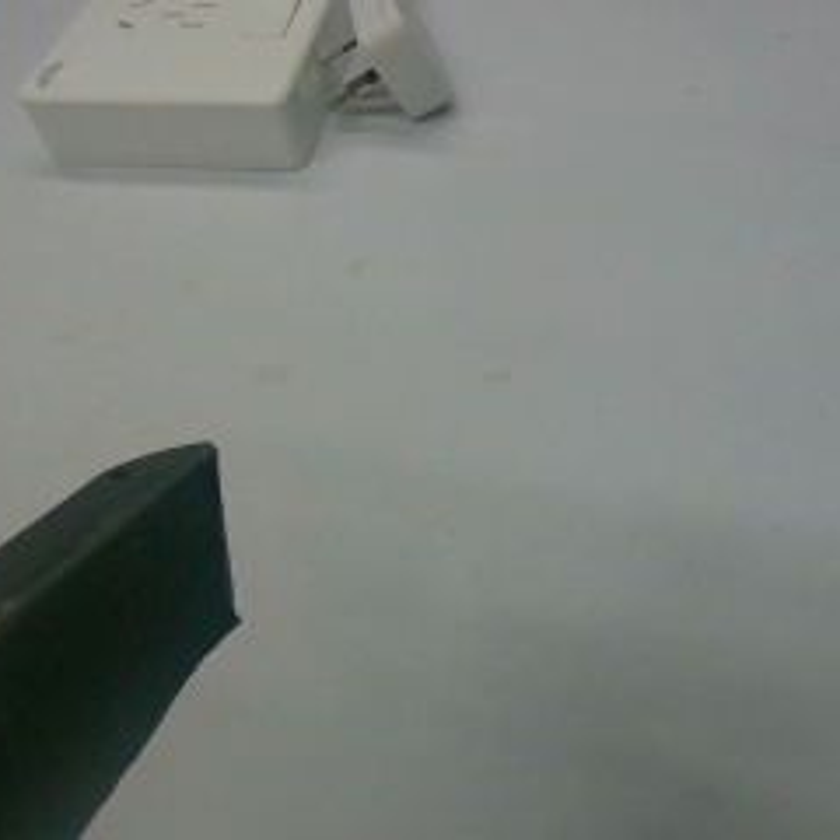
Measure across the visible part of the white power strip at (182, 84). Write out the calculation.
Real size ≈ 13.2 cm
Opposite edges: (26, 84), (446, 84)
Size in pixels = 446 − 26 = 420 px
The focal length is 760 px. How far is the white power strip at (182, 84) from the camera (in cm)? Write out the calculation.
Depth = focal length × real size ÷ size in pixels = 760 × 13.2 ÷ 420 = 23.9 cm
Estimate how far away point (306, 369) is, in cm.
19.9
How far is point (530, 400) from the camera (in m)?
0.191
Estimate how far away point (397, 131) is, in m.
0.257
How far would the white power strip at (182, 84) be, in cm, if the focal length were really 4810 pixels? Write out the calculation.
Depth = focal length × real size ÷ size in pixels = 4810 × 13.2 ÷ 420 = 151.2 cm
